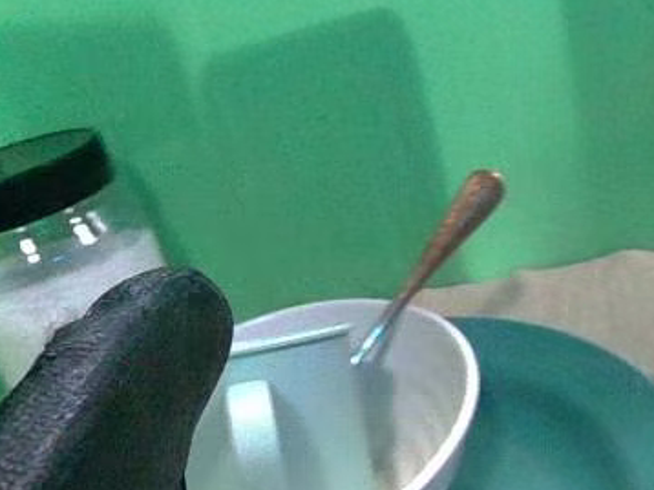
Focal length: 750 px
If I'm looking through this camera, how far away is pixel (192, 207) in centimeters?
Looking through the camera, pixel (192, 207) is about 45.1 centimeters away.
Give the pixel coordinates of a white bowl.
(422, 432)
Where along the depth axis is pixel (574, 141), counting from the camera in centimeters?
Pixel (574, 141) appears at a camera distance of 40.0 centimeters.
